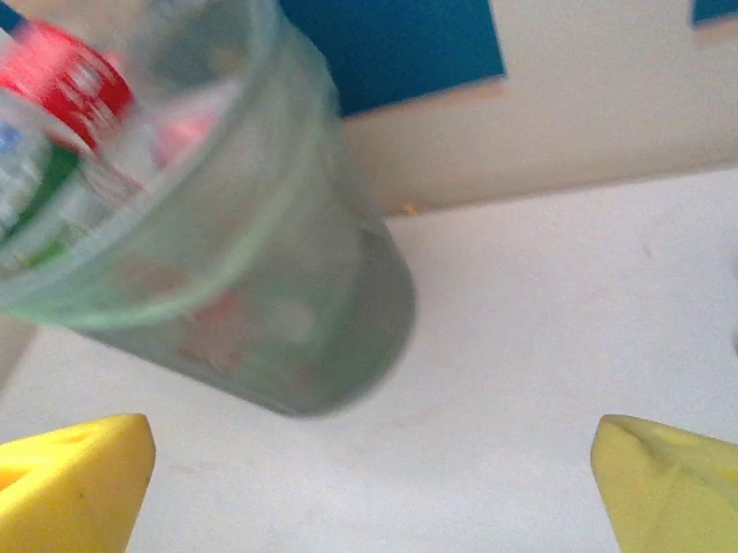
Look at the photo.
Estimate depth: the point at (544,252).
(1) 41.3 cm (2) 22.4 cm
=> 1
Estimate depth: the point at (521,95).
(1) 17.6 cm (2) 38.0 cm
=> 2
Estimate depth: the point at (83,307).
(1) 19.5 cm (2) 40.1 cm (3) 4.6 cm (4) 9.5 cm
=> 1
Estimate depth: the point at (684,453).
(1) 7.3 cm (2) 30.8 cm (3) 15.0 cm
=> 1
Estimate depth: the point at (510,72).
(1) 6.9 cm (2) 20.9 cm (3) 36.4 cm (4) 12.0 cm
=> 3
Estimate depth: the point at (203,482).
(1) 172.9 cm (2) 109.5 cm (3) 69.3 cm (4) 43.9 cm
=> 4
